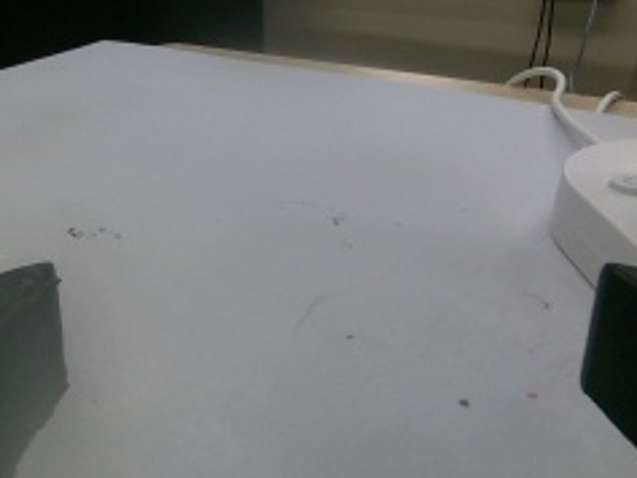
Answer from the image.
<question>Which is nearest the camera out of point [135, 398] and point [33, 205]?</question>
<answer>point [135, 398]</answer>
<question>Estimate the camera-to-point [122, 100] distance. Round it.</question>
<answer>~0.47 meters</answer>
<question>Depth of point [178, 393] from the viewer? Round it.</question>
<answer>~0.19 meters</answer>
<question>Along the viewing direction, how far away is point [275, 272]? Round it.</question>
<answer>~0.25 meters</answer>
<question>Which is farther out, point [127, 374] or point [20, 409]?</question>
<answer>point [127, 374]</answer>
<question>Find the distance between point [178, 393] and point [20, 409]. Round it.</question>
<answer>~0.12 meters</answer>
